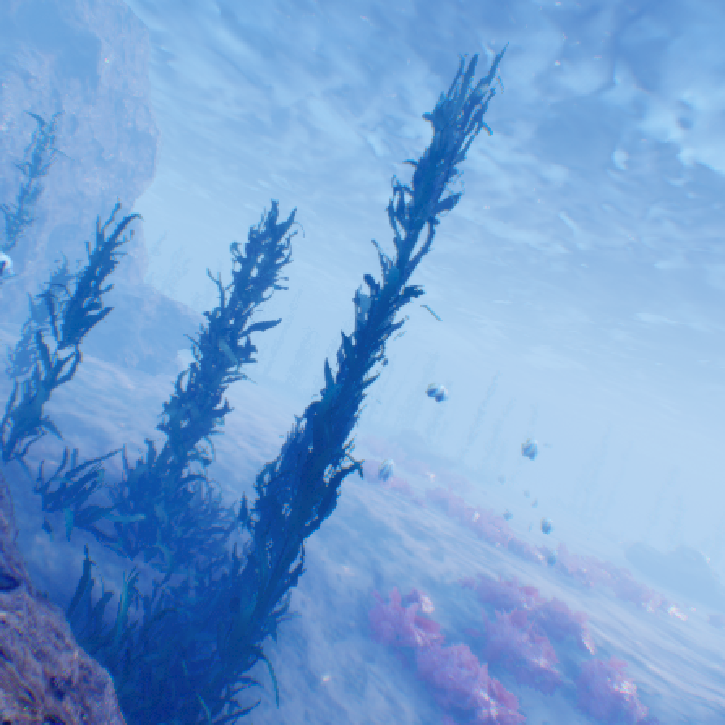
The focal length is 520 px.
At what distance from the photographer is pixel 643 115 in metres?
14.4

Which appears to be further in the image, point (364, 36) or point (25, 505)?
point (364, 36)

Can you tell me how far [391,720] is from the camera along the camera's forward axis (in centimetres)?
814

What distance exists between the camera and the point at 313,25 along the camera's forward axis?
1541 centimetres

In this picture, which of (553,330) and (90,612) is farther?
(553,330)

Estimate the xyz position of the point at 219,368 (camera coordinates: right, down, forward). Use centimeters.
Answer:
(-234, 7, 826)

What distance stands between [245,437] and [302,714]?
32.3 feet

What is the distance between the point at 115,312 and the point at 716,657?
21.9m

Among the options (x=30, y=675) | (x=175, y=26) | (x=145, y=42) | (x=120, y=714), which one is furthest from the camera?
(x=145, y=42)

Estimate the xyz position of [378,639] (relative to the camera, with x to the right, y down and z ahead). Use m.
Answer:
(0.23, 4.83, 9.70)

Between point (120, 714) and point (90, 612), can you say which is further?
point (90, 612)

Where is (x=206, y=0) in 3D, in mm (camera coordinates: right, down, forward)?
(-5263, -12241, 16093)

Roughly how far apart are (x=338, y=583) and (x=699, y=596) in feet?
83.1

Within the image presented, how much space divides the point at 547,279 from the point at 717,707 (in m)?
22.9

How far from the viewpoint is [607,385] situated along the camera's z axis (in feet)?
176

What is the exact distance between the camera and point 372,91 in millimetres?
17924

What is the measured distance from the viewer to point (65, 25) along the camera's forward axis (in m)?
15.8

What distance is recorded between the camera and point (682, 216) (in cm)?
1867

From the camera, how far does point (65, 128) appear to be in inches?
639

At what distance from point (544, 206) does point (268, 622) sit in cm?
1972

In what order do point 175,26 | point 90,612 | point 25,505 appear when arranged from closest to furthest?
point 90,612, point 25,505, point 175,26

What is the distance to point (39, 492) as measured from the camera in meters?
7.35

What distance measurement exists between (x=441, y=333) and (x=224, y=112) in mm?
43127
